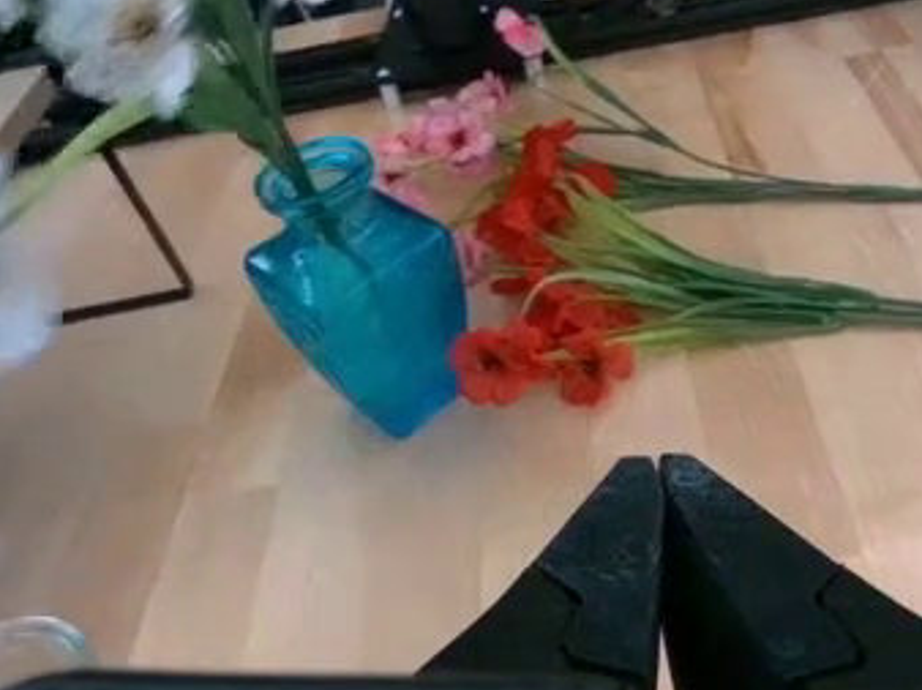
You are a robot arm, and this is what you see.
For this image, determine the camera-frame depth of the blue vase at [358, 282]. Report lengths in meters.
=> 0.341
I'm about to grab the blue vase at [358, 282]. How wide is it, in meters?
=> 0.074
